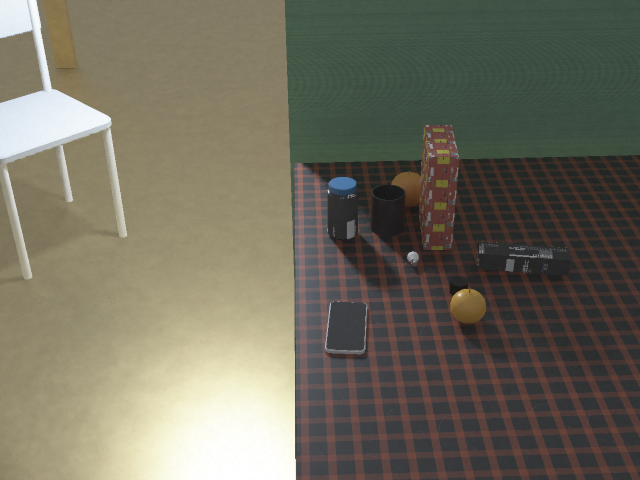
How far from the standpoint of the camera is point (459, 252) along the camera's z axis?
5.774ft

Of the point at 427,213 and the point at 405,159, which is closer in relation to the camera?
the point at 427,213

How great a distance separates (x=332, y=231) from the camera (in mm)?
1799

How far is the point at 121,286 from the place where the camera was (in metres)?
2.805

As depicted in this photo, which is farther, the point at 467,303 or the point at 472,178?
the point at 472,178

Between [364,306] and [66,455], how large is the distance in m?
1.026

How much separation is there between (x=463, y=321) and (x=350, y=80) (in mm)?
787

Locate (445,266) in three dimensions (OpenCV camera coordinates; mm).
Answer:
(256, 54, 1716)

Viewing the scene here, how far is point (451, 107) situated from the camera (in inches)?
83.37

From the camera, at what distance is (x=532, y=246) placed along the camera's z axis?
1.704 meters

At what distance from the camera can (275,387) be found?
237.1cm

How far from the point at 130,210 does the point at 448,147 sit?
72.57 inches

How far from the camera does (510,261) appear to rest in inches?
66.31

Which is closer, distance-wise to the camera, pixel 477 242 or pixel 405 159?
pixel 477 242

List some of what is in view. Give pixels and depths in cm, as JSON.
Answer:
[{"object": "mug", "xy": [387, 210], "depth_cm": 178.3}, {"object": "cap", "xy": [457, 284], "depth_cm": 161.8}]

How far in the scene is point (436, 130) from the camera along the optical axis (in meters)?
1.758

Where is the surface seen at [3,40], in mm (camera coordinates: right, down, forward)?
(-1884, -1188, 5003)

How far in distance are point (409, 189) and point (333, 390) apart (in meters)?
0.624
